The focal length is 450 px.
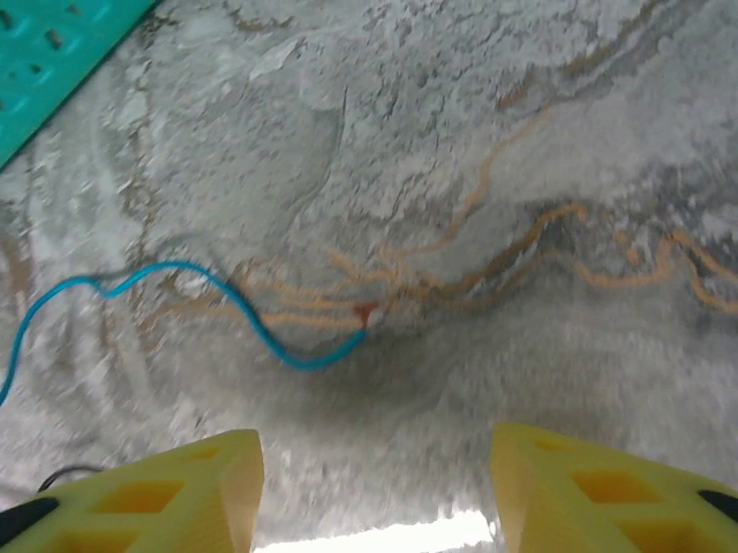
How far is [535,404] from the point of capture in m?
0.098

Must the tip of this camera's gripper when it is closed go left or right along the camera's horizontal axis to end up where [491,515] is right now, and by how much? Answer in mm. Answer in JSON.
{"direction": "right", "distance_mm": 26}

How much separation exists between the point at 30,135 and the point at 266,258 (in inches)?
3.05

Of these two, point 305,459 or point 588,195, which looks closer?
point 588,195

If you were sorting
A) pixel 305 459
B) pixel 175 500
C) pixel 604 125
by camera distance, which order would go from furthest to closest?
1. pixel 305 459
2. pixel 604 125
3. pixel 175 500

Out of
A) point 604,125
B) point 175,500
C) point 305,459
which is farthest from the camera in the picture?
point 305,459

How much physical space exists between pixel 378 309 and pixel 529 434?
4.2 cm

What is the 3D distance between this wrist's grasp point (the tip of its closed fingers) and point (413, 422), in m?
0.015

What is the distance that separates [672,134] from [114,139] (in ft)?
0.441

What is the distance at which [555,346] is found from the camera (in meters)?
0.096

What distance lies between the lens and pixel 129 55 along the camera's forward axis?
0.391ft

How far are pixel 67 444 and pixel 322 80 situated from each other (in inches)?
5.01

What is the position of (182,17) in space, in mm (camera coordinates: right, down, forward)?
(-48, -67, 115)

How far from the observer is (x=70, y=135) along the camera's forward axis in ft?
0.413

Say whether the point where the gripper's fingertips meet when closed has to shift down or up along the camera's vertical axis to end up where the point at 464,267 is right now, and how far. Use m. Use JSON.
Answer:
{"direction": "up", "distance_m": 0.037}

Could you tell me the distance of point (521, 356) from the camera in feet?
0.321

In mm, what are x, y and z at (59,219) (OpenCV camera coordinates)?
(-90, -17, 129)

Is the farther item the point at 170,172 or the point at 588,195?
the point at 170,172

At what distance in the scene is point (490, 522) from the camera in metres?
0.102

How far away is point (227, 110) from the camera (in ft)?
0.370

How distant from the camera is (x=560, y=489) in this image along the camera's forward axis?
0.213 ft

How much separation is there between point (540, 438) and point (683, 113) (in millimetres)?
69

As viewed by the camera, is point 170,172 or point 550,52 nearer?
point 550,52

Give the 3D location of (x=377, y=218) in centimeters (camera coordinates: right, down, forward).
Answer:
(0.2, -1.4, 10.4)

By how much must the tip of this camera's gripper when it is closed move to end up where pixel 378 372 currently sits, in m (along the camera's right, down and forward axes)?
(0.001, -0.013, 0.013)

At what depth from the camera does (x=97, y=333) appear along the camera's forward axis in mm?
127
